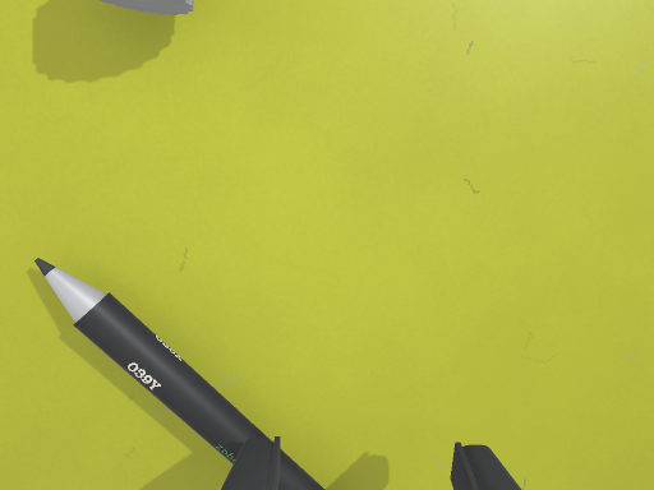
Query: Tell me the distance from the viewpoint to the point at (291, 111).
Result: ~9.2 centimeters
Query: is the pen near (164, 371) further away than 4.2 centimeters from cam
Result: yep
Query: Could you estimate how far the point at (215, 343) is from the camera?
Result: ~10.1 centimeters
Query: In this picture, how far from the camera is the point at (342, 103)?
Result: ~9.3 centimeters
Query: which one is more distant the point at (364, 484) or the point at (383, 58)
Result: the point at (364, 484)
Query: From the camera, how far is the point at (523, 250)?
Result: ~10.4 centimeters
